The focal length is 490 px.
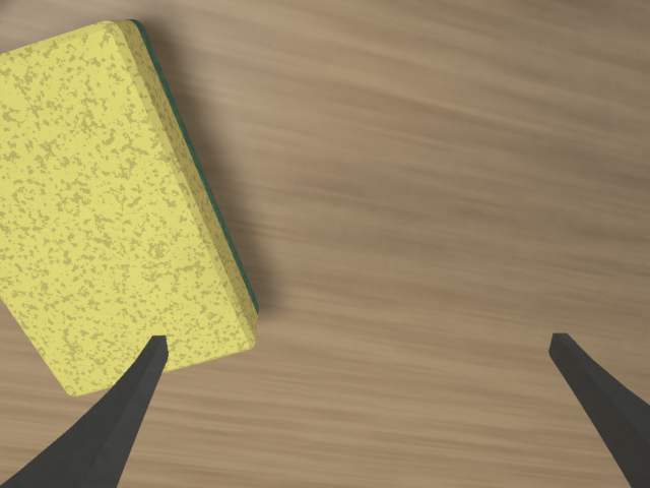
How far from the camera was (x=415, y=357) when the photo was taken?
203 millimetres

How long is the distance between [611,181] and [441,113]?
70 mm

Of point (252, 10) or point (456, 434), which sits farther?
point (456, 434)

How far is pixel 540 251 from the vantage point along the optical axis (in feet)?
0.607

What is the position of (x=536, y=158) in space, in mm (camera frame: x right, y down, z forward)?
(74, -30, 168)

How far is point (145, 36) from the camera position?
0.140m

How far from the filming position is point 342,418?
0.706 ft

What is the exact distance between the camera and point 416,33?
5.84 inches

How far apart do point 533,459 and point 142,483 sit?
0.610 feet

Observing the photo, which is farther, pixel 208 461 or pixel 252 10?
pixel 208 461

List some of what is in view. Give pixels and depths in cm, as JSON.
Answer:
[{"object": "sponge", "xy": [110, 212], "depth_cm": 14.0}]

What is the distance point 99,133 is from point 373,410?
0.156m

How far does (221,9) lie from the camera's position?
5.58 inches

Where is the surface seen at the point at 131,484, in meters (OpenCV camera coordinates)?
(-0.089, 0.111, 0.224)

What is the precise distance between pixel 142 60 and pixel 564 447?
243 millimetres

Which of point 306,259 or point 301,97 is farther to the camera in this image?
point 306,259

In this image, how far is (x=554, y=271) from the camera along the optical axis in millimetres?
189

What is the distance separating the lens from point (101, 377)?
16.5 cm
